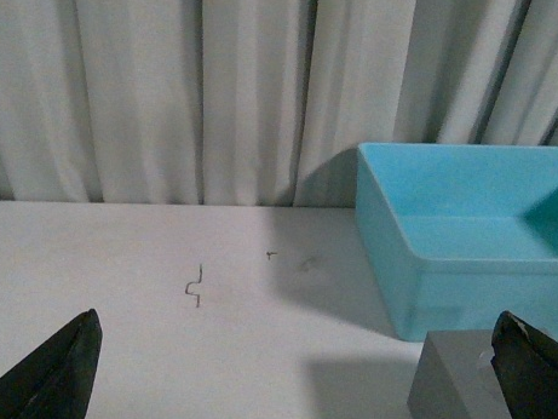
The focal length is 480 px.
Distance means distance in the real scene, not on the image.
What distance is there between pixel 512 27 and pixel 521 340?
552 mm

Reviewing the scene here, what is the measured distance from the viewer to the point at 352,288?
0.523 m

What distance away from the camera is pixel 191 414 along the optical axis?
380mm

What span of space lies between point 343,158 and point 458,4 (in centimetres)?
20.9

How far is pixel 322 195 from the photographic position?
652 millimetres

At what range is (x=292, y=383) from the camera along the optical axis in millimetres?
413

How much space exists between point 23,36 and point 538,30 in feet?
1.822

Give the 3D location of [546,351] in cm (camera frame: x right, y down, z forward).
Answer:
(4.7, 2.5, 8.7)

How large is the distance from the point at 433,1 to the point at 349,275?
0.307 meters

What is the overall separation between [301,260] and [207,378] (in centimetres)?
19.2

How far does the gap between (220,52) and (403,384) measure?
14.86 inches

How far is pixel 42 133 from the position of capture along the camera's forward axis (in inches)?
22.43

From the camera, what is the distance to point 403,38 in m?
0.534

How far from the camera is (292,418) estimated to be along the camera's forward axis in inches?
15.09

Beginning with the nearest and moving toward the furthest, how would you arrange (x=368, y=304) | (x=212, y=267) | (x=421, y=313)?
(x=421, y=313) → (x=368, y=304) → (x=212, y=267)

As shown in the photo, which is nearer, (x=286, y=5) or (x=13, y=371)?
(x=13, y=371)

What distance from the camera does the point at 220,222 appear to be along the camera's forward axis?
621 mm

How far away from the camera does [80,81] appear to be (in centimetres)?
55.1

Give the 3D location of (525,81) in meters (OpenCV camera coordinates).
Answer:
(0.280, -0.145, 0.570)

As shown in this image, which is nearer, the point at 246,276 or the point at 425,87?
the point at 246,276

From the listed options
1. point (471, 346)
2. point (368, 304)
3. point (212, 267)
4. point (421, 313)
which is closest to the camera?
point (471, 346)

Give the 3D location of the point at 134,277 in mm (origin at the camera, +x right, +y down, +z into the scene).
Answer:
(-158, 75, 519)

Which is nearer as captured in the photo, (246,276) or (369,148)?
(246,276)
